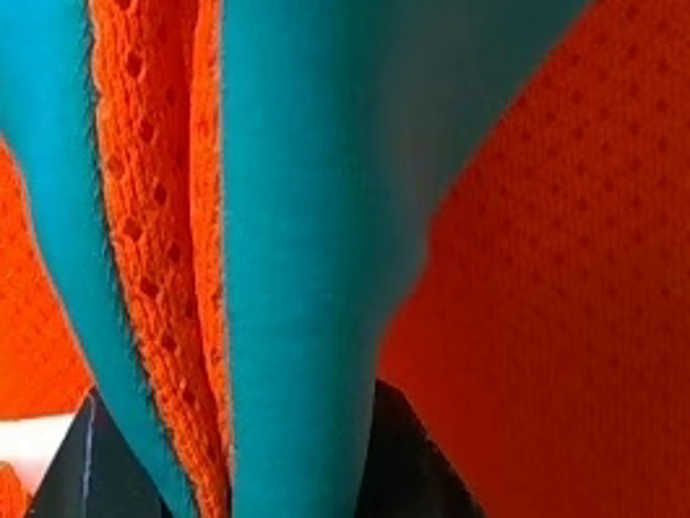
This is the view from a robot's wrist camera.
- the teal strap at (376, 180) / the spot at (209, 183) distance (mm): 12
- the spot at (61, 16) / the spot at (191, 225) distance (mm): 18
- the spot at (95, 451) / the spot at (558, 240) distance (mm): 71
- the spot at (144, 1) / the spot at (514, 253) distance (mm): 78
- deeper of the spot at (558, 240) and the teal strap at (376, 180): spot at (558, 240)
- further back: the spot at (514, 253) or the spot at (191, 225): spot at (514, 253)
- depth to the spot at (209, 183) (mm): 77
